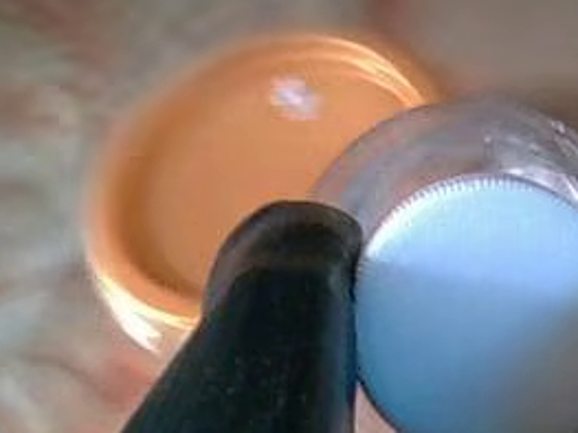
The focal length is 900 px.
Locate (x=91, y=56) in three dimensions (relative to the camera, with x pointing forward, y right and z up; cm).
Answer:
(45.8, -9.5, 7.9)

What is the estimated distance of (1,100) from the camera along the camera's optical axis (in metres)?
0.459

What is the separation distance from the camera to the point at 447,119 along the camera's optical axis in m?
0.136

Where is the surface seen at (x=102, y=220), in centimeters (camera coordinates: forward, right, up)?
(30.2, -5.9, -0.1)

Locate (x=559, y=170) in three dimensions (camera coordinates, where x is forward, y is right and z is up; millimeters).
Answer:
(116, 36, 6)

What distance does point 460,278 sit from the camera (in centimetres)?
8.5

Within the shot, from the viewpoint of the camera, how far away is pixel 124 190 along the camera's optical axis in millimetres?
308

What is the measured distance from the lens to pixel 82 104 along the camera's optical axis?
43.6 cm

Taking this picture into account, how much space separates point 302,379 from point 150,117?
263 millimetres

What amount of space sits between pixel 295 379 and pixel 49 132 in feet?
1.247

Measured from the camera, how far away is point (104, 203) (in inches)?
12.03

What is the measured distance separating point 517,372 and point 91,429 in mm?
261

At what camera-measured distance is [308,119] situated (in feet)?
1.035

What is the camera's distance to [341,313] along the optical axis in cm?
8.1

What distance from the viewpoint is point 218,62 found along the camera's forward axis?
33.0cm

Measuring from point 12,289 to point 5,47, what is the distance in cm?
16.5

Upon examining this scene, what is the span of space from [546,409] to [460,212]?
0.021 m

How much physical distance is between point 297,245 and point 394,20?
329mm
